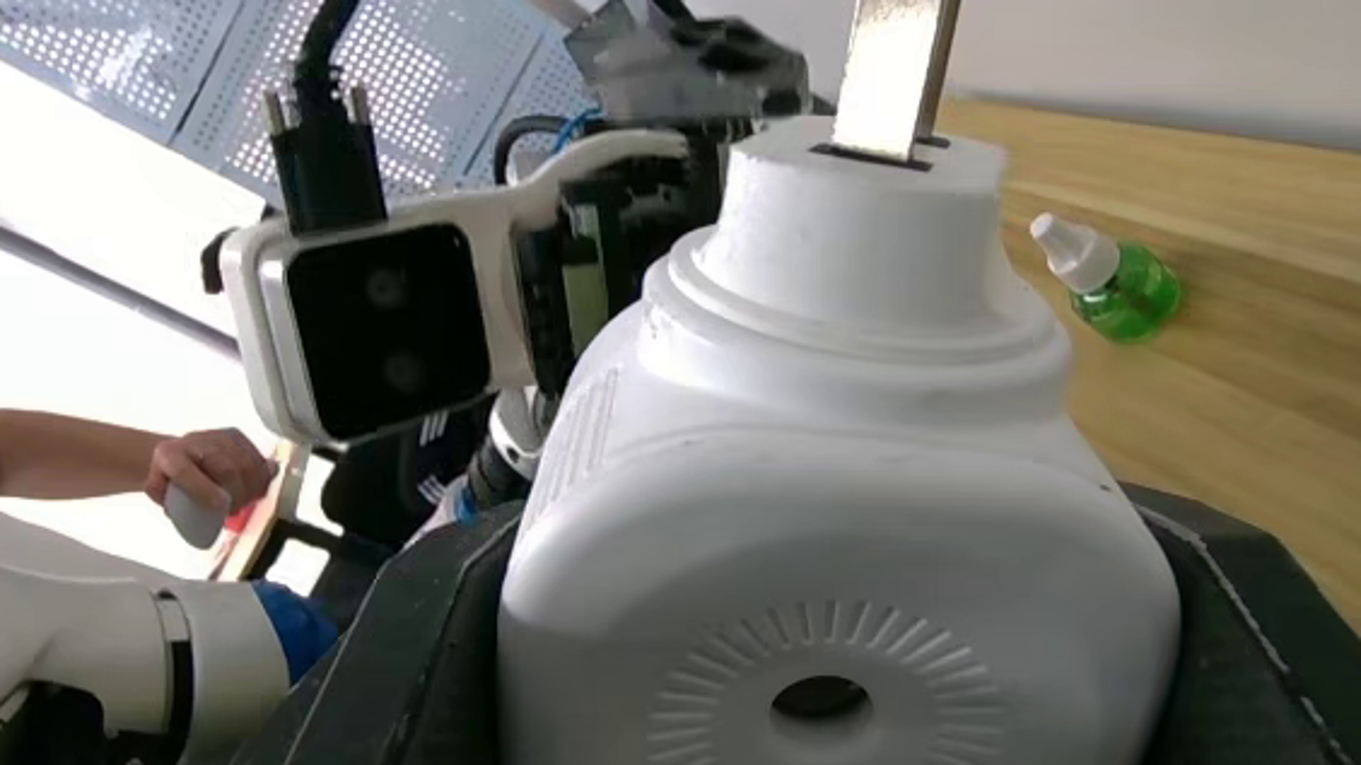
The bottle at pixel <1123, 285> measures 3.8 centimeters across.
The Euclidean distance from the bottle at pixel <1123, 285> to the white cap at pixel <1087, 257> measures 3.3 centimeters.
